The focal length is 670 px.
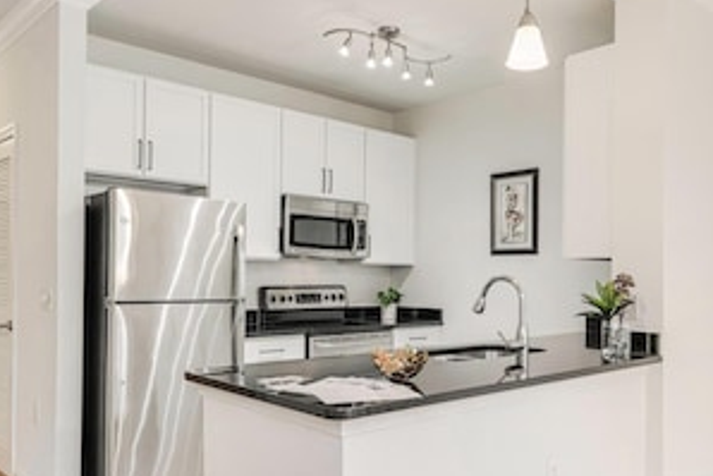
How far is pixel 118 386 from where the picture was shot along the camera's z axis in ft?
10.9

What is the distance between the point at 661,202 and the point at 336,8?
6.18ft

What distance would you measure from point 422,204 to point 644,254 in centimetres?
250

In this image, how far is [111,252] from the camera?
3315 millimetres

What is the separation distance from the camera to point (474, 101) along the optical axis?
4.93 meters

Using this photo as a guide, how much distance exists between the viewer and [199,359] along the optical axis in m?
3.61

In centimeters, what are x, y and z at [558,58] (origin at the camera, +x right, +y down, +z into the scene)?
(126, -110, 415)

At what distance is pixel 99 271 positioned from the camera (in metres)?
3.39

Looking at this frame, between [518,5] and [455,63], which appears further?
[455,63]

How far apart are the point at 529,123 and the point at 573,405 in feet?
8.29

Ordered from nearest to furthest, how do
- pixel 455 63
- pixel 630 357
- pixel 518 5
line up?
pixel 630 357, pixel 518 5, pixel 455 63

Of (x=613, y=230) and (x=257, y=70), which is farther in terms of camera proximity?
(x=257, y=70)

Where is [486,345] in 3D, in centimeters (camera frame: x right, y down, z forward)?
(62, 51, 313)

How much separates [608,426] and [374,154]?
296 centimetres

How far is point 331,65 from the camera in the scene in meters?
4.47

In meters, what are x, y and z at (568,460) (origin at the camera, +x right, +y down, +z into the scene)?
(0.81, 0.85, 2.47)

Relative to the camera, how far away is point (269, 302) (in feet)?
15.3

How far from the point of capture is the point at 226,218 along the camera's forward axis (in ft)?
12.2

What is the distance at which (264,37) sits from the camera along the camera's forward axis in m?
3.97

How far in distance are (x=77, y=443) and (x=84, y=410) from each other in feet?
0.60

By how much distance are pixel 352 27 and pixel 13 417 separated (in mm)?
2895

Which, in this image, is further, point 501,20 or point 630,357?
point 501,20

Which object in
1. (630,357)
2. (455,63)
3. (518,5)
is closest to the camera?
(630,357)
